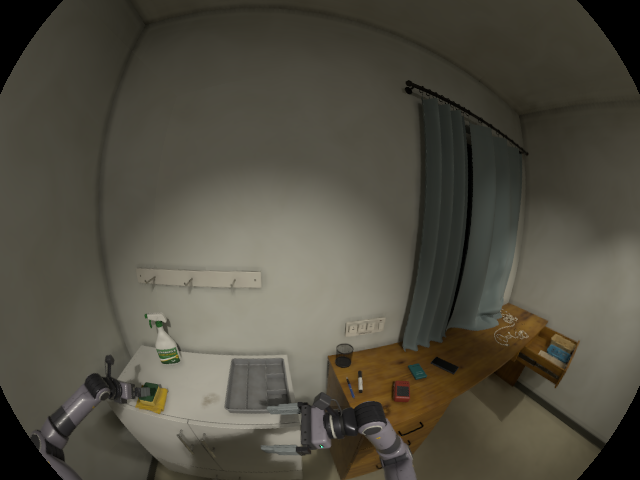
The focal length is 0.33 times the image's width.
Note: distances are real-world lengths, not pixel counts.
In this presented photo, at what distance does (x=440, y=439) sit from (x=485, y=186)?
176.6 centimetres

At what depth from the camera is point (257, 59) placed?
0.673m

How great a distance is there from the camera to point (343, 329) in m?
0.982

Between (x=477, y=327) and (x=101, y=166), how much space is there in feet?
7.947

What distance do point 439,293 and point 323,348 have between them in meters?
0.673

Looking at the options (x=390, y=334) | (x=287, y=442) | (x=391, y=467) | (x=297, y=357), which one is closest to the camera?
(x=391, y=467)

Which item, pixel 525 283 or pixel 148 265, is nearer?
pixel 148 265

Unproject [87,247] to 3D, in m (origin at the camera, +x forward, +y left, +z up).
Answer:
(0.527, 1.030, -0.033)

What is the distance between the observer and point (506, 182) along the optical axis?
3.389ft

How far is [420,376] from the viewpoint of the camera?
0.767m

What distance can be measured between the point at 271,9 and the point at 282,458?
84.45 inches

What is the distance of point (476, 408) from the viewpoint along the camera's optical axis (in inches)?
40.27

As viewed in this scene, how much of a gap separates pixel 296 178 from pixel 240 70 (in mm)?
573

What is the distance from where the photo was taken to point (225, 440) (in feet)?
1.541

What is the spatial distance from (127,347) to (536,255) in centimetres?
305.0

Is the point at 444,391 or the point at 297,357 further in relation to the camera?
the point at 297,357

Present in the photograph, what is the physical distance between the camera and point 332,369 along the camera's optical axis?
0.895 metres

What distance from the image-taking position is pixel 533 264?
1.190 meters

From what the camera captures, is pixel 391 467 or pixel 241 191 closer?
pixel 391 467

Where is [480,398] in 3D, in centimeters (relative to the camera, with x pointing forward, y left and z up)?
(111.3, -142.9, -141.1)

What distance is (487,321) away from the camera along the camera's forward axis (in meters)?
1.163

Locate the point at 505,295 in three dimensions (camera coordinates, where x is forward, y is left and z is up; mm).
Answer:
(1376, -1709, -511)

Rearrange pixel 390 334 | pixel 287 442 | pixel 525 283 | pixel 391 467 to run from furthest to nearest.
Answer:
pixel 525 283 > pixel 390 334 > pixel 287 442 > pixel 391 467
